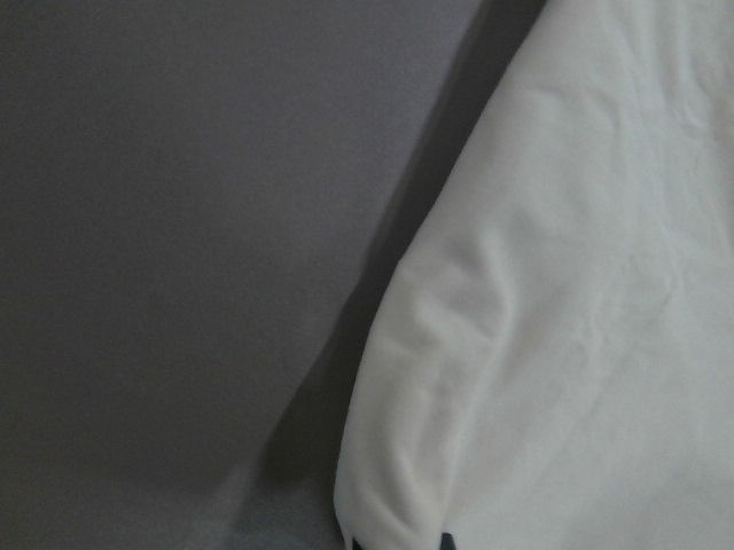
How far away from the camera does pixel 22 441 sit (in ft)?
0.39

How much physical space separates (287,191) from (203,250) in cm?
2.6

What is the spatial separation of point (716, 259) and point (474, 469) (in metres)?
0.13

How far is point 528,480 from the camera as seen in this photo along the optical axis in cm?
16.8

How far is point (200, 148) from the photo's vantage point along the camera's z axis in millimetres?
128

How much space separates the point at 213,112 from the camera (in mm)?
128

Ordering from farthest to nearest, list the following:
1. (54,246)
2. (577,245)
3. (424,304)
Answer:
1. (577,245)
2. (424,304)
3. (54,246)

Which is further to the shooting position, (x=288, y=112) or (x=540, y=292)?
(x=540, y=292)

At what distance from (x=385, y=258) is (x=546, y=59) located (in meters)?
0.07

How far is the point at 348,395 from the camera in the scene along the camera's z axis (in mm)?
149

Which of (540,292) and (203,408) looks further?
(540,292)

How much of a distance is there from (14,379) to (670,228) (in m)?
0.20

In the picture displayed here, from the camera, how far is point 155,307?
127 mm

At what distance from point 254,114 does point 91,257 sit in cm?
5.1

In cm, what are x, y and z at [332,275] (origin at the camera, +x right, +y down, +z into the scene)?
(-1.0, -0.1, 14.4)

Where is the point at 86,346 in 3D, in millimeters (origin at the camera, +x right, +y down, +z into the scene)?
(-64, 16, 122)

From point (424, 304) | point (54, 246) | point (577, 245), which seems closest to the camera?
point (54, 246)

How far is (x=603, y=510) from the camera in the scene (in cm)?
18.9

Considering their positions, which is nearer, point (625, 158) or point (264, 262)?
point (264, 262)

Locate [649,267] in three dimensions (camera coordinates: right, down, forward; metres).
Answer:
(0.099, -0.004, 0.187)

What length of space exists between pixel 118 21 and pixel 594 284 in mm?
152

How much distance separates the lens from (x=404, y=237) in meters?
0.15

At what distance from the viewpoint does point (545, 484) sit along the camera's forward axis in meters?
0.17
